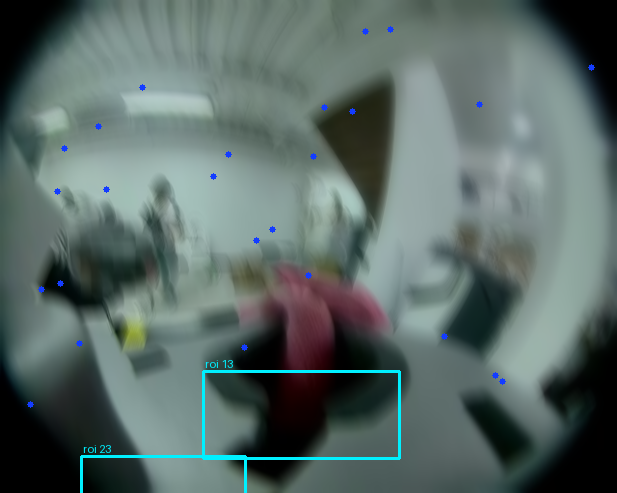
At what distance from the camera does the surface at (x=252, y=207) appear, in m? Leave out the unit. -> 3.02
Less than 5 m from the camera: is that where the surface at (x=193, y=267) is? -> Yes
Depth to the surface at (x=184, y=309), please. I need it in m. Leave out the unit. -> 1.56
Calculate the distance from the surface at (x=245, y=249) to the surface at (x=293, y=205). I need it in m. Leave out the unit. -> 1.56
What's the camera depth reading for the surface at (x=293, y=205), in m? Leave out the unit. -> 3.51
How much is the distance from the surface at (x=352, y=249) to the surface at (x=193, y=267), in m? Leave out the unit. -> 2.71
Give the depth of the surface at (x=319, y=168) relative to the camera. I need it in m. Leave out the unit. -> 3.55
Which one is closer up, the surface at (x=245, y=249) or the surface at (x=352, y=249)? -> surface at (x=352, y=249)
